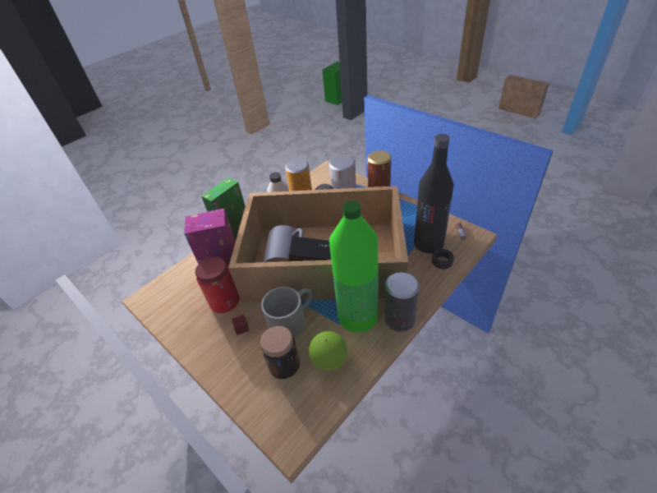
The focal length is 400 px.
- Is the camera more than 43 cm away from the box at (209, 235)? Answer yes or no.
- yes
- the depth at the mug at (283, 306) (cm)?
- ~90.8 cm
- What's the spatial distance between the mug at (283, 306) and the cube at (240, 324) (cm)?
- ~10.3 cm
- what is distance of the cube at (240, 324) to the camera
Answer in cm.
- ~87.0 cm
